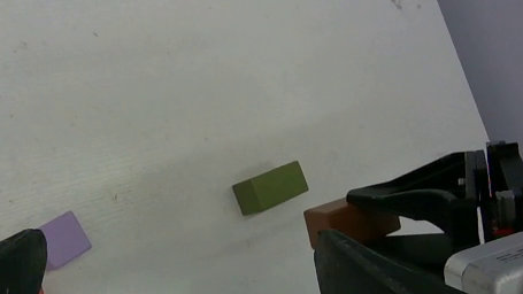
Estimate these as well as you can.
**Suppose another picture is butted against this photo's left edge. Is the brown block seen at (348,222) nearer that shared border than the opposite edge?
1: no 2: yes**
1: no

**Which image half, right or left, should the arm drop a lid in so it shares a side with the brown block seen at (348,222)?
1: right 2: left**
1: right

